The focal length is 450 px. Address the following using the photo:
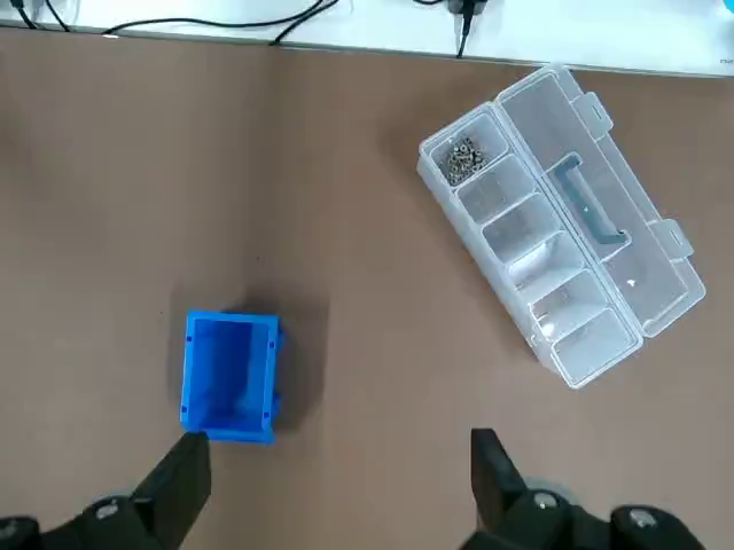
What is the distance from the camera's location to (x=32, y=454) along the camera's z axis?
2.046ft

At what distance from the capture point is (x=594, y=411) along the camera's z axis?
0.63 meters

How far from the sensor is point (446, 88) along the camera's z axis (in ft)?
2.06

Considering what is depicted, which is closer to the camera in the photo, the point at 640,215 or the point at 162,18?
the point at 640,215

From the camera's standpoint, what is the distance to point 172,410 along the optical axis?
2.055 feet

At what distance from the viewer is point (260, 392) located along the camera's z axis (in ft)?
2.04

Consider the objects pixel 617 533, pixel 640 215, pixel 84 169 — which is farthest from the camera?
pixel 84 169

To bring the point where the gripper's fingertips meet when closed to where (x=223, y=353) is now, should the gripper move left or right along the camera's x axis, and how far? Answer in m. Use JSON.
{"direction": "left", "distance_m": 0.193}

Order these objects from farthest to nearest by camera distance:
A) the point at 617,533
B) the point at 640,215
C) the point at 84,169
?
the point at 84,169
the point at 640,215
the point at 617,533

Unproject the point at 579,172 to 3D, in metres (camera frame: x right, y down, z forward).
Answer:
(0.266, -0.132, 0.556)

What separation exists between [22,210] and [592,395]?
2.794 ft

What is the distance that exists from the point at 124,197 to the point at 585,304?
649 mm

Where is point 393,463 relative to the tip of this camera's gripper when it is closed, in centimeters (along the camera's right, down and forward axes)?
(4.5, 21.1, 47.4)

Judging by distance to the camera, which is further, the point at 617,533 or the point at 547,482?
the point at 547,482

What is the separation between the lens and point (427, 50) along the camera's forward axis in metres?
0.63

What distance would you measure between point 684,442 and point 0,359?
0.98 metres

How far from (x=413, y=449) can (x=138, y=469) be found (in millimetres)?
392

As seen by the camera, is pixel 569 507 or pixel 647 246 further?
pixel 647 246

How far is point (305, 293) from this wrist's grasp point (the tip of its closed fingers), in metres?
0.48

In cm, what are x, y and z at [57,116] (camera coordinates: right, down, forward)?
(-43.8, -22.7, 62.1)

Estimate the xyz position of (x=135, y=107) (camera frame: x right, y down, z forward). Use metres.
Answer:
(-0.329, -0.241, 0.623)

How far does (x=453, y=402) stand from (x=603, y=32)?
0.58 metres

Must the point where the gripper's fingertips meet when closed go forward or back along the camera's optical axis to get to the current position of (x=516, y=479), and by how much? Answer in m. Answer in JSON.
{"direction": "back", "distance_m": 0.048}

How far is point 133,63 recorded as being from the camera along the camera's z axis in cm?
62.3

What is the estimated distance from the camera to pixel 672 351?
2.074ft

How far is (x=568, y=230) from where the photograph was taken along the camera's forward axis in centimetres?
53.6

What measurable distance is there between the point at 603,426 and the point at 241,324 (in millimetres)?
535
